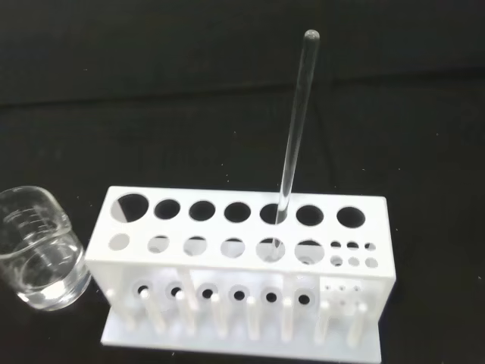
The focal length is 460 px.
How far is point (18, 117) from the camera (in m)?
0.576
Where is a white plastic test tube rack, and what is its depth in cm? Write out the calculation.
Position in the image: (189, 278)
Edges: (90, 268), (394, 280)
Apparent span = sqrt((394 - 90)^2 + (280 - 268)^2) = 304 px
True span ≈ 22.4 cm
Distance = focal length * true span / apparent span = 460 * 22.4 / 304 = 33.9 cm
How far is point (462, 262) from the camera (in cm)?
42.5
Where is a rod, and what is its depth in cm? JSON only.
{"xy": [312, 37], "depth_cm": 23.0}
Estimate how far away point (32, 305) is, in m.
0.411
